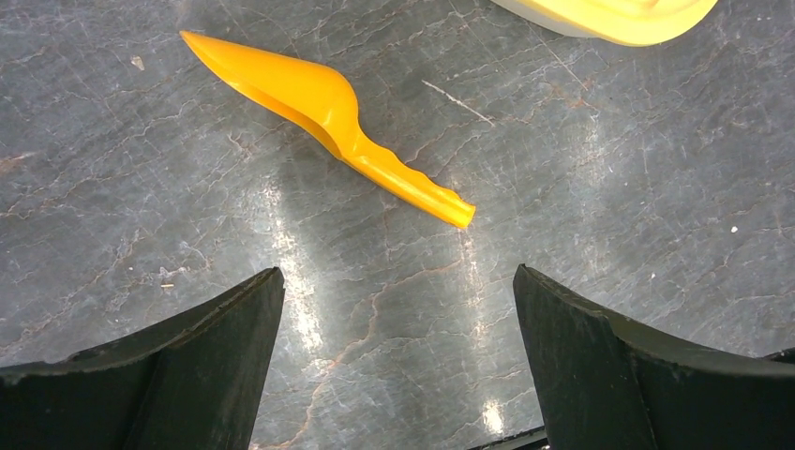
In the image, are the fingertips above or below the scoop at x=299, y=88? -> below
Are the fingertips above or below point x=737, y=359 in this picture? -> above
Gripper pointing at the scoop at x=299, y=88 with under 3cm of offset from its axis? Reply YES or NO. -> NO
